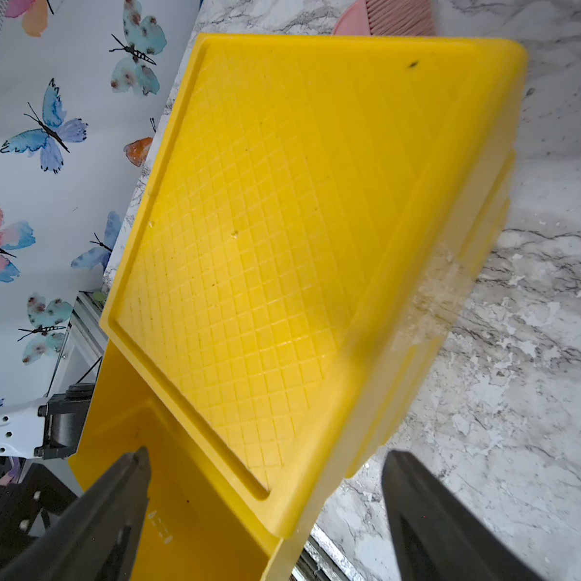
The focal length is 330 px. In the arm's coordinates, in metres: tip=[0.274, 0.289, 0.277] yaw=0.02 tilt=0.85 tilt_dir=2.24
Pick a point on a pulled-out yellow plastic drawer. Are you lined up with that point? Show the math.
Pulled-out yellow plastic drawer: at (323, 210)
Going straight down, the gripper lands at: (328, 436)
Gap right in the image: about 0.002 m
Gap up in the image: about 0.092 m
Image right, in the arm's axes = (cos(yaw), sin(yaw)) = (cos(0.02), sin(0.02)) = (1.000, 0.020)
Image up, in the arm's axes = (-sin(yaw), cos(yaw)) = (-0.020, 1.000)
Move = gap right * image right + gap up * image up = 0.002 * (1.000, 0.020) + 0.092 * (-0.020, 1.000) = (0.000, 0.092) m
New position = tip + move = (0.274, 0.289) + (0.000, 0.092) = (0.274, 0.381) m
Distance to move = sqrt(0.000^2 + 0.092^2) = 0.092 m
Lined up (within 0.02 m)? 0.092 >= 0.02, so no
